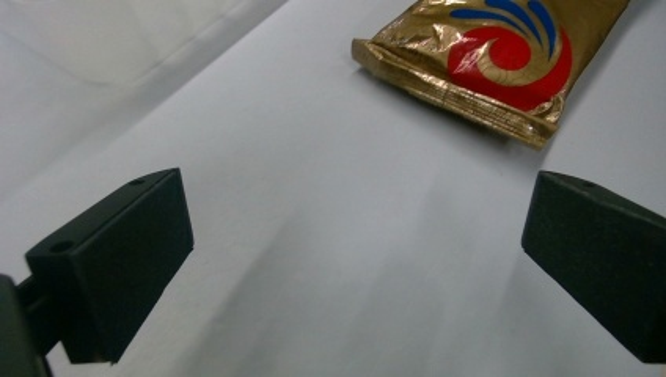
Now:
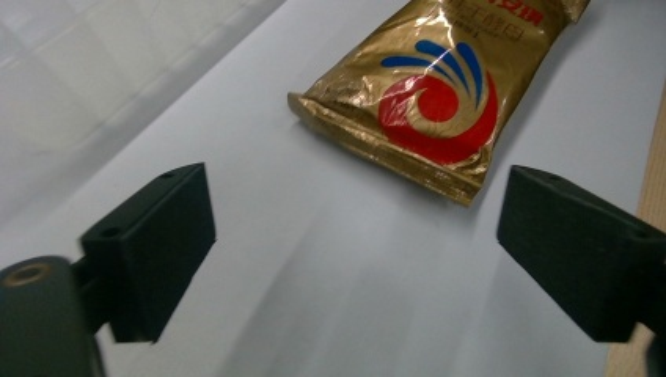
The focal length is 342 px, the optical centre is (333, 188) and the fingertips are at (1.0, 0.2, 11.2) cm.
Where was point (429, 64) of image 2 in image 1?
[500, 17]
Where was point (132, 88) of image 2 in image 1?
[190, 31]
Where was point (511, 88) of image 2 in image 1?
[586, 42]
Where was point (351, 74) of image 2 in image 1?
[419, 22]
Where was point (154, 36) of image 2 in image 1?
out of view
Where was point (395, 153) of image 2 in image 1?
[464, 97]
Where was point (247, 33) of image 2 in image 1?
out of view
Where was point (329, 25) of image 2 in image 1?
out of view
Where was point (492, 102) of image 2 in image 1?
[566, 55]
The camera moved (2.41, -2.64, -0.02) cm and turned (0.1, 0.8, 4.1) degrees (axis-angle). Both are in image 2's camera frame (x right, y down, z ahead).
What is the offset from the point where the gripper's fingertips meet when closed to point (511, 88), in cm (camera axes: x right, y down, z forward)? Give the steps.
In image 1: (586, 42)
Lens distortion: small
With the camera's turn undone = (586, 42) rotated by (-0.1, -0.8, -4.1) degrees = (568, 27)
Parallax in y = 27 - 88 = -61 px
Pixels from centre = 27 - 188 = -161 px
Depth = (focal length * move down - pixels from centre * move ahead) / parallax = (342 * (-2.64) - (-161) * (-0.02)) / (-61) = (-902.88 - 3.22) / (-61) = -906.1 / (-61) = 14.9 cm
Right of the camera = (x - centre x) * depth / focal length = (511 - 333) * 14.9 / 342 = 7.8 cm
Down from the camera = (y - centre y) * depth / focal length = (88 - 188) * 14.9 / 342 = -4.4 cm
From the fingertips = (right, down, depth) - fingertips = (7.8, -4.4, 14.9) - (1.0, 0.2, 11.2) = (6.8, -4.6, 3.7) cm
Between the fingers? no
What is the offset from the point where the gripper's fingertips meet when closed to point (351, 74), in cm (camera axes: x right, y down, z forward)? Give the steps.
In image 1: (419, 22)
Lens distortion: small
With the camera's turn undone = (419, 22) rotated by (-0.1, -0.8, -4.1) degrees = (402, 18)
Parallax in y = 18 - 74 = -56 px
Pixels from centre = 18 - 188 = -170 px
Depth = (focal length * move down - pixels from centre * move ahead) / parallax = (342 * (-2.64) - (-170) * (-0.02)) / (-56) = (-902.88 - 3.4) / (-56) = -906.28 / (-56) = 16.2 cm
Right of the camera = (x - centre x) * depth / focal length = (351 - 333) * 16.2 / 342 = 0.9 cm
Down from the camera = (y - centre y) * depth / focal length = (74 - 188) * 16.2 / 342 = -5.4 cm
From the fingertips = (right, down, depth) - fingertips = (0.9, -5.4, 16.2) - (1.0, 0.2, 11.2) = (-0.1, -5.6, 5.0) cm
Between the fingers? no
